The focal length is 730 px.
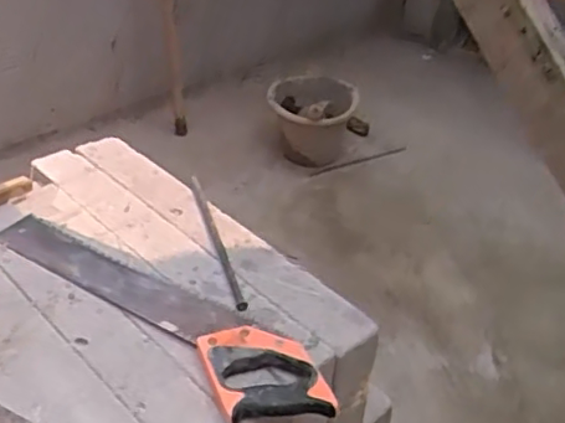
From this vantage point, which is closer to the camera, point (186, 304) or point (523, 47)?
point (523, 47)

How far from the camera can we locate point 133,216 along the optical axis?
1.028 meters

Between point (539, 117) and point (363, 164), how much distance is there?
111.8cm

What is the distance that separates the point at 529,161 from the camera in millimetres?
1740

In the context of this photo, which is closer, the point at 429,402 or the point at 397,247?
the point at 429,402

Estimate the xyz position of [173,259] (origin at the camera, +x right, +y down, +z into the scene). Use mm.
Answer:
(-140, 62, 929)

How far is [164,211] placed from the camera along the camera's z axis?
1036 mm

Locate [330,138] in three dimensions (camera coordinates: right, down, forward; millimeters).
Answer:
(115, -174, 1726)

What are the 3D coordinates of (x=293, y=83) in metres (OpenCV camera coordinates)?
(0.028, -0.320, 1.822)

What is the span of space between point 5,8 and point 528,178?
1252 mm

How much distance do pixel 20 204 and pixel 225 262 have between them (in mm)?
328

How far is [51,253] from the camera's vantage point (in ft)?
3.102

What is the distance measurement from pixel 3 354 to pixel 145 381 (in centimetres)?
16.2

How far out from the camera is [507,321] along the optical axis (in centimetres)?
144.7

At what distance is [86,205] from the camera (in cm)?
105.0

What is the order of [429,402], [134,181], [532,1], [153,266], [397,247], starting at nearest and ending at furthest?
[532,1]
[153,266]
[134,181]
[429,402]
[397,247]

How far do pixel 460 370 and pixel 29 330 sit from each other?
0.790 metres

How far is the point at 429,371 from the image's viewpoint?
1.322m

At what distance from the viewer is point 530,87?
0.686 metres

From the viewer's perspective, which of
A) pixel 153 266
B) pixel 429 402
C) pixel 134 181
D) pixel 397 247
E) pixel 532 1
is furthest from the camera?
pixel 397 247

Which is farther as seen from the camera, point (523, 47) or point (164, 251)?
point (164, 251)

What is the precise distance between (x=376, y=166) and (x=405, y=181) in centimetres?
9.7

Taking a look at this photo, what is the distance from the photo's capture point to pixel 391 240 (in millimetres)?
1597
